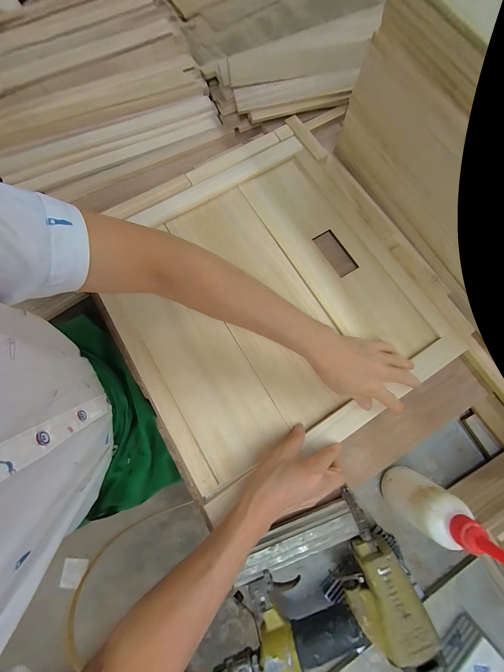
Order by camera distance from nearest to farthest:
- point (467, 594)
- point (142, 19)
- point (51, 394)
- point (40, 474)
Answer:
point (40, 474), point (51, 394), point (467, 594), point (142, 19)

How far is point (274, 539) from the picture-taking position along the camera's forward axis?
0.980 feet

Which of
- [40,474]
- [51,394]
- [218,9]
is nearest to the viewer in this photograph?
[40,474]

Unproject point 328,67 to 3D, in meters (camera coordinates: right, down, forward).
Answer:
(0.145, -0.508, 0.426)

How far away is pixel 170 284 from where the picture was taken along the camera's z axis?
8.85 inches

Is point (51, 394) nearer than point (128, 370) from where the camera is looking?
Yes

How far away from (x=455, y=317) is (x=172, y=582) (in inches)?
20.37

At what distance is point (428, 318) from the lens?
369 mm

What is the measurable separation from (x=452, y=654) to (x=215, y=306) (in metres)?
0.511

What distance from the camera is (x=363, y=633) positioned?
25.5 cm

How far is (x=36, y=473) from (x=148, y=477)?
0.794 feet

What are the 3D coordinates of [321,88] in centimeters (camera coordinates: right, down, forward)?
(13.3, -47.4, 43.2)

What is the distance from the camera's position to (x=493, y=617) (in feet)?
0.986

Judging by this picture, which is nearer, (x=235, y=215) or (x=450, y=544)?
(x=450, y=544)

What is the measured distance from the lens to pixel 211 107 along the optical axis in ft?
1.500

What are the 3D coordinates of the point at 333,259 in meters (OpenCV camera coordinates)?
(0.144, -0.135, 0.398)

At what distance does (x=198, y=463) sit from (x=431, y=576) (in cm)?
36.1

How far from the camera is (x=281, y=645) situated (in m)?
0.255

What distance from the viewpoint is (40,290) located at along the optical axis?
177 mm

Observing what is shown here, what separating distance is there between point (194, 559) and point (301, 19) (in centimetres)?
112.9

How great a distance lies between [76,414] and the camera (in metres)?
0.250

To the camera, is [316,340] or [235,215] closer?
[316,340]

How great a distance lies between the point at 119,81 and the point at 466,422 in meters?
0.882
